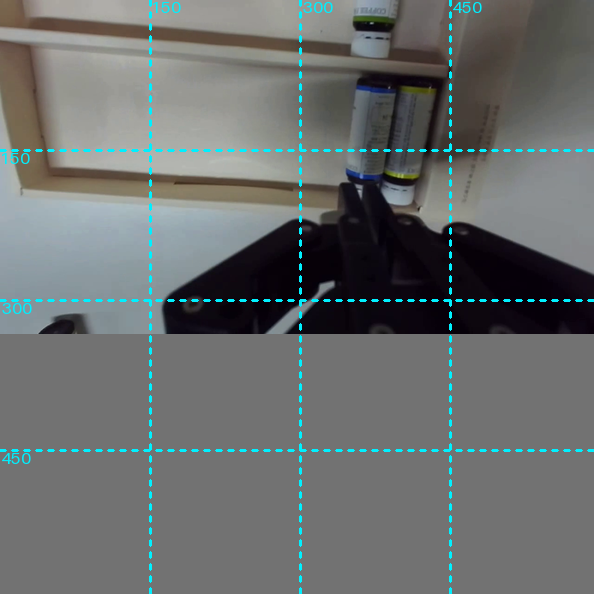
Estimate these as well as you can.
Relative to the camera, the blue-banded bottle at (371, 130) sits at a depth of 19.7 cm.
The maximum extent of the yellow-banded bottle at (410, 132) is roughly 7.5 cm.
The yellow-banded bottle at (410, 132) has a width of 2.1 cm.
